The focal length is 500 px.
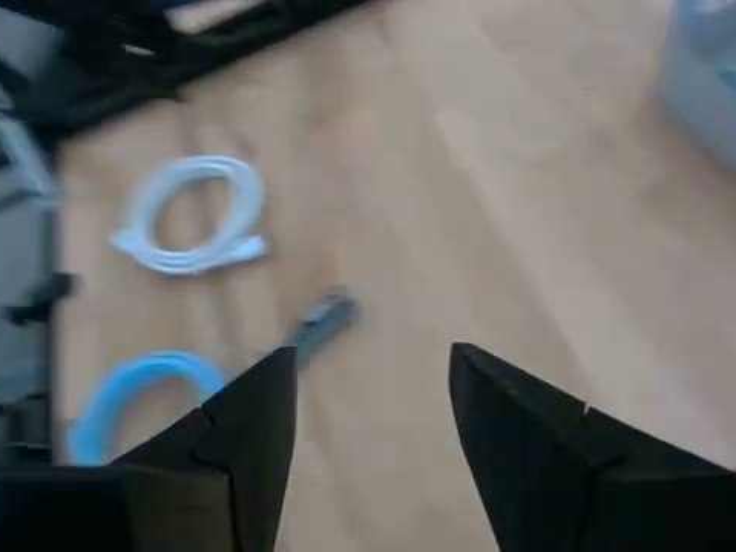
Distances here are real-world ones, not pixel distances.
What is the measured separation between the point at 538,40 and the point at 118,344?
0.51 metres

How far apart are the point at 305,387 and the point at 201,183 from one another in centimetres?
26.2

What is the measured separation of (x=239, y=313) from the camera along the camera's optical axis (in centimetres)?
43.4

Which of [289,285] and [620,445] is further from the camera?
[289,285]

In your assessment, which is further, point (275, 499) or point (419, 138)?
point (419, 138)

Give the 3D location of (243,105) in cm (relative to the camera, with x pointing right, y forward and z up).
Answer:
(-14.6, 56.6, 19.8)

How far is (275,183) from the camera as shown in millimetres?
499

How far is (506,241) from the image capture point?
41.7cm

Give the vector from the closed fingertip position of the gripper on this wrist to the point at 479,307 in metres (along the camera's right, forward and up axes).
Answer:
(0.084, 0.286, -0.005)

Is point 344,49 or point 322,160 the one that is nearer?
point 322,160

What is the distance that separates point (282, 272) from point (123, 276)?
0.17 metres

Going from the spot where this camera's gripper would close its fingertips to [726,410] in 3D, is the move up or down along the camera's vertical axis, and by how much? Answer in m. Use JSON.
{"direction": "down", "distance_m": 0.066}

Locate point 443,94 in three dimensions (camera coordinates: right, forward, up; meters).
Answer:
(0.075, 0.508, 0.183)

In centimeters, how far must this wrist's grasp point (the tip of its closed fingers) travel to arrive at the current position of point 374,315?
29.9

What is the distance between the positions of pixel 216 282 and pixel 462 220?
22.9 centimetres

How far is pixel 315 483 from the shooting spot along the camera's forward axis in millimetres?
356

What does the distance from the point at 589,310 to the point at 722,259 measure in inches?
3.90

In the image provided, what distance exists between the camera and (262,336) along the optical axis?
41.9 cm

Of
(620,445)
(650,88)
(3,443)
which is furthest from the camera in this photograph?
(650,88)

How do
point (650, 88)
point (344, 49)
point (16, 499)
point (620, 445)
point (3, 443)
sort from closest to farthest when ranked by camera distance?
1. point (16, 499)
2. point (620, 445)
3. point (3, 443)
4. point (650, 88)
5. point (344, 49)

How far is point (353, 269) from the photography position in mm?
433

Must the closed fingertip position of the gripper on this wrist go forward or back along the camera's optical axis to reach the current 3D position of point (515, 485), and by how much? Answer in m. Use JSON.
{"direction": "back", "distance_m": 0.031}

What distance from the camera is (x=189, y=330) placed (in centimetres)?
43.7

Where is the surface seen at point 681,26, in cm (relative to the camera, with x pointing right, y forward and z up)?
(23.4, 39.4, 18.7)

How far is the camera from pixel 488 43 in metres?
0.53

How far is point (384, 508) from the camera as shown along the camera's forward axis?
340 millimetres

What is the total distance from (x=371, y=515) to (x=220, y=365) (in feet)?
0.57
